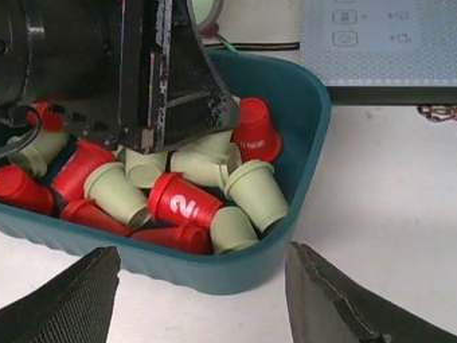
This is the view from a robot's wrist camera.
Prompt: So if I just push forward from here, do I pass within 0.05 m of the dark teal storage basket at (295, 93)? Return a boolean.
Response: False

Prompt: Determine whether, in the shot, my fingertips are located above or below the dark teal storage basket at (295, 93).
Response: Below

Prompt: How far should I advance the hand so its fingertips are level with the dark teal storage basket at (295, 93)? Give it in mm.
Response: 196 mm

